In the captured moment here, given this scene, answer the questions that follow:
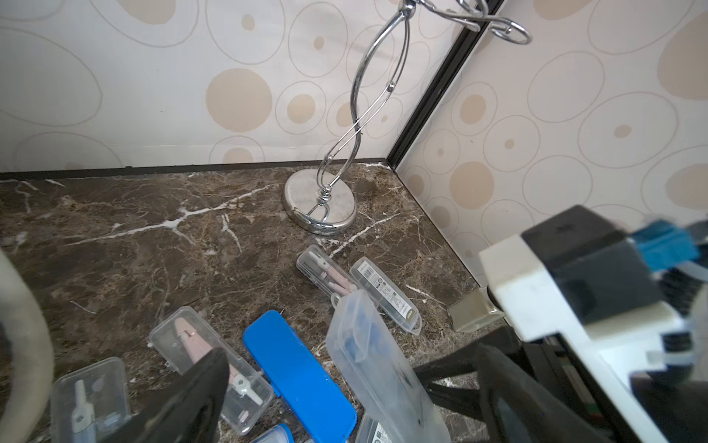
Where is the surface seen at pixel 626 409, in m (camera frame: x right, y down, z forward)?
(0.103, 0.065, 0.092)

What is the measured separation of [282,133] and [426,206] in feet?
1.362

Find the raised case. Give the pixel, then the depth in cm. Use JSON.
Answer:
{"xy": [382, 368], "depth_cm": 13.0}

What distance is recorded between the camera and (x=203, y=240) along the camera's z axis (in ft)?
1.142

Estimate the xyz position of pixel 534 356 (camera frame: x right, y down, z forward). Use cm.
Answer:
(10.3, 7.1, 13.8)

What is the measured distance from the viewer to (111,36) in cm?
28.4

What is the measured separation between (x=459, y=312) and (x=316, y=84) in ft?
1.495

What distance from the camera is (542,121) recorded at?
45.9 cm

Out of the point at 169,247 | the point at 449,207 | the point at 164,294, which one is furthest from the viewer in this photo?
the point at 449,207

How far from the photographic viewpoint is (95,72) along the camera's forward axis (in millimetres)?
300

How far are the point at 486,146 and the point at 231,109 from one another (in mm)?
513

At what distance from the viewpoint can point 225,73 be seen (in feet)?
1.212

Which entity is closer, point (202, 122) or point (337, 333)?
point (337, 333)

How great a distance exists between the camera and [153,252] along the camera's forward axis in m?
0.313

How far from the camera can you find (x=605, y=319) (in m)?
0.085

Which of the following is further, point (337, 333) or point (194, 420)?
point (337, 333)

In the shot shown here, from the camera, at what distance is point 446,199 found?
63.7 cm

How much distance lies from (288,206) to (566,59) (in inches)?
20.82
